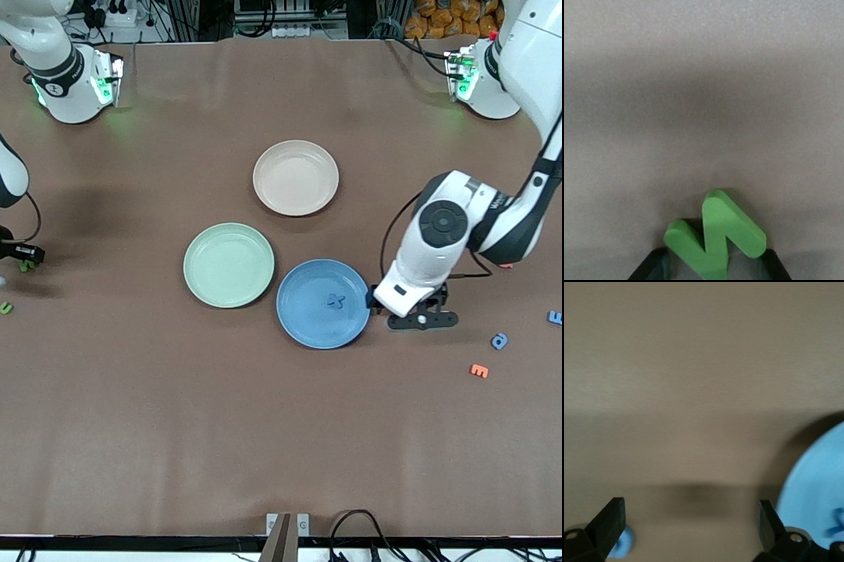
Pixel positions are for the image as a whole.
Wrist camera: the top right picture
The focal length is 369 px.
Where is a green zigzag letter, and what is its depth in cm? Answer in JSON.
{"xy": [715, 239], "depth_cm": 14.2}
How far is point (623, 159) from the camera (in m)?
0.140
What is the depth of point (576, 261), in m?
0.153
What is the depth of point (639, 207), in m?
0.146
